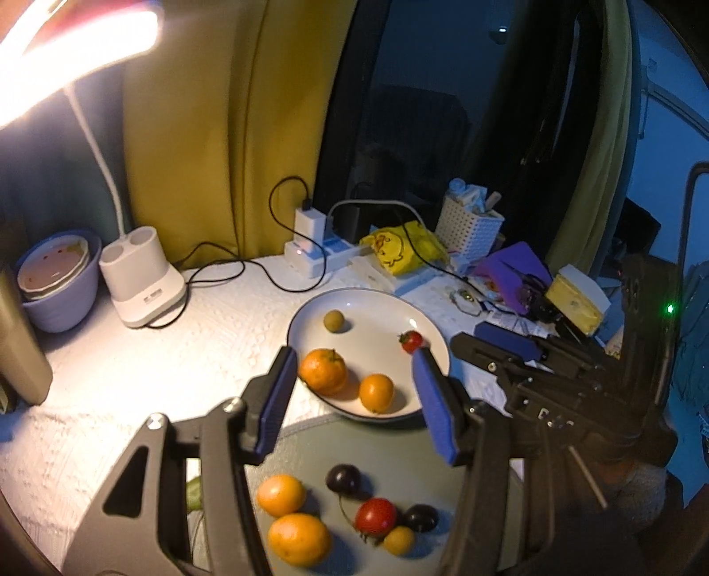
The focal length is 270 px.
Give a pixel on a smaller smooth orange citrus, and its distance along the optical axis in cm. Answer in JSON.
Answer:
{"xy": [377, 392], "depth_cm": 22.9}

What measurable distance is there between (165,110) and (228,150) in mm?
103

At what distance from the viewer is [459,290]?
0.435m

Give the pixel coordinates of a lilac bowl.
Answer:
(65, 310)

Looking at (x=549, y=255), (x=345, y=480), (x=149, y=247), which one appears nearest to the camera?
(x=345, y=480)

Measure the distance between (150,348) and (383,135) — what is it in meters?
0.516

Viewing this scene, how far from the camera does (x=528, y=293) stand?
0.398 m

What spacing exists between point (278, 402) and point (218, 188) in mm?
304

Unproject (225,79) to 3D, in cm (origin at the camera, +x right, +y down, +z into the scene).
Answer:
(-13.1, -21.4, 19.7)

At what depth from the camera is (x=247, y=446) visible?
64 millimetres

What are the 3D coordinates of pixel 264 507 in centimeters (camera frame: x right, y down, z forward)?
(-6.2, 15.5, 13.5)

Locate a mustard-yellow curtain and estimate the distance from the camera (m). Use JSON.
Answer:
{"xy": [231, 124], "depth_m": 0.257}

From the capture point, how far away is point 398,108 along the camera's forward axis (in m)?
0.444

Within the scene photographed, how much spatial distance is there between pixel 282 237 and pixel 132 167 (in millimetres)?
253

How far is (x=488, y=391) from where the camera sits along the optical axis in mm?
284

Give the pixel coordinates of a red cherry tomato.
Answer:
[411,341]

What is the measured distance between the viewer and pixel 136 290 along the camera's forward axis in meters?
0.264

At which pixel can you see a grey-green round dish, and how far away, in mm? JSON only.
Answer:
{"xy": [390, 448], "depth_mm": 214}

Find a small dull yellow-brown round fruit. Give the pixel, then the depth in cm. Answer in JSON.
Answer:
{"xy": [333, 319], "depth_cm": 30.5}

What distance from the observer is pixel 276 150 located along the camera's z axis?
0.310 meters

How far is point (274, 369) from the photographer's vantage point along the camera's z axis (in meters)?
0.098

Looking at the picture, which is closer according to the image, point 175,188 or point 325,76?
point 325,76

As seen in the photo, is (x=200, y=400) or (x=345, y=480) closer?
(x=345, y=480)
